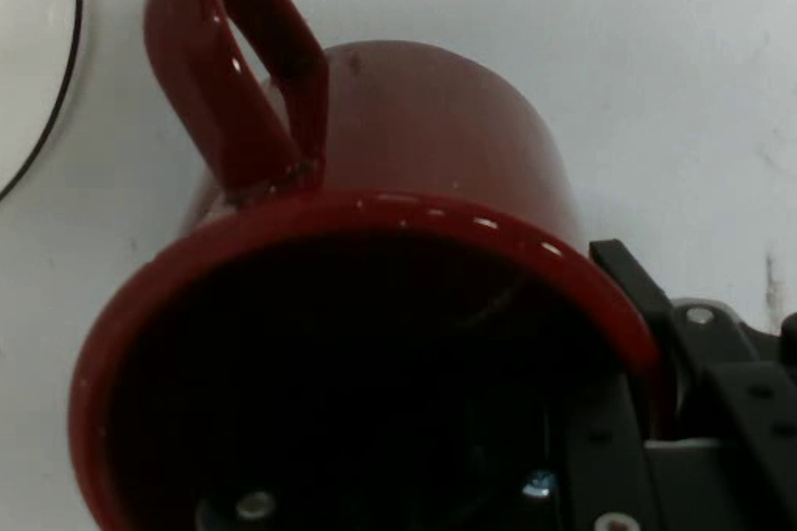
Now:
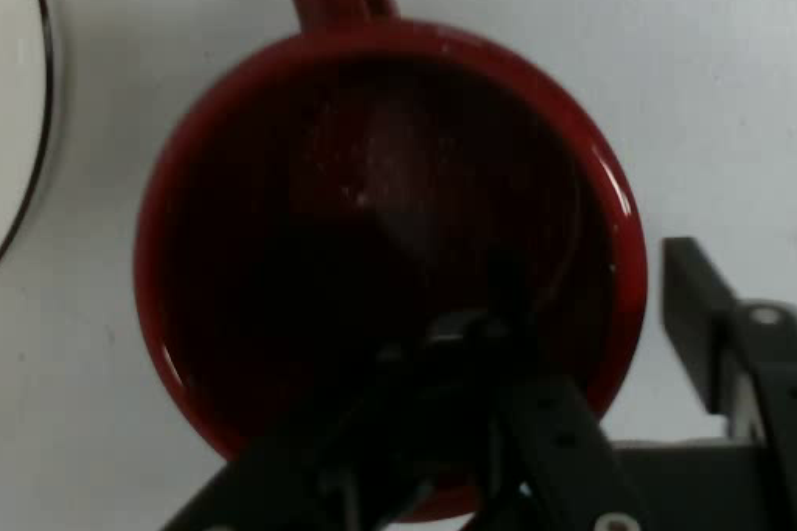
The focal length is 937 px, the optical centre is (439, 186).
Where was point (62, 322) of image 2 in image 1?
[91, 232]
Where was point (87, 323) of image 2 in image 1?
[114, 233]
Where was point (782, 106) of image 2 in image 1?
[749, 30]
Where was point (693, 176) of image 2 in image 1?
[667, 95]
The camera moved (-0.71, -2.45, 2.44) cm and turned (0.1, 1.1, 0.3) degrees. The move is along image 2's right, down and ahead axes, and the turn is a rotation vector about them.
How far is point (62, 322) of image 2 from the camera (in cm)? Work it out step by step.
Match in image 1: (91, 232)
Lens distortion: small
With the camera's turn undone = (91, 232) rotated by (-0.1, -1.1, -0.3) degrees = (71, 236)
Disparity in y = 236 − 322 = -86 px
Pixels from centre = 236 − 186 = 50 px
Depth = (focal length × move down − pixels from centre × move ahead) ÷ disparity = (937 × (-2.45) − 50 × 2.44) ÷ (-86) = (-2295.65 − 122) ÷ (-86) = -2417.65 ÷ (-86) = 28.1 cm
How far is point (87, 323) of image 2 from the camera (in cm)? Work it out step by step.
Match in image 1: (114, 233)
Lens distortion: small
With the camera's turn undone = (114, 233) rotated by (-0.1, -1.1, -0.3) degrees = (94, 237)
Disparity in y = 237 − 323 = -86 px
Pixels from centre = 237 − 186 = 51 px
Depth = (focal length × move down − pixels from centre × move ahead) ÷ disparity = (937 × (-2.45) − 51 × 2.44) ÷ (-86) = (-2295.65 − 124.44) ÷ (-86) = -2420.09 ÷ (-86) = 28.1 cm
